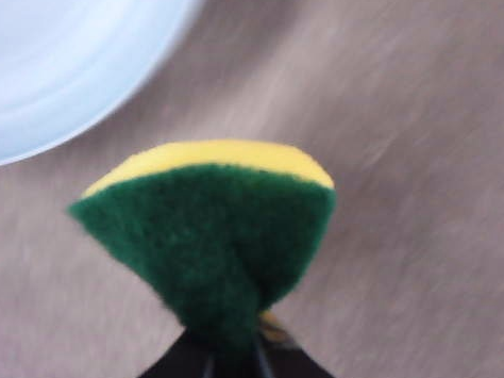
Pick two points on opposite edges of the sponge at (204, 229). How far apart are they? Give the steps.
Physical span ~ 5.3 cm
Endpoints: (151, 285), (285, 146)
Apparent span = sqrt((285 - 151)**2 + (285 - 146)**2) = 193 px
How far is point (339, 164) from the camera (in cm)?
28.4
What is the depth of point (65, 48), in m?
0.265
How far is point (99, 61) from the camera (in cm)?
26.6
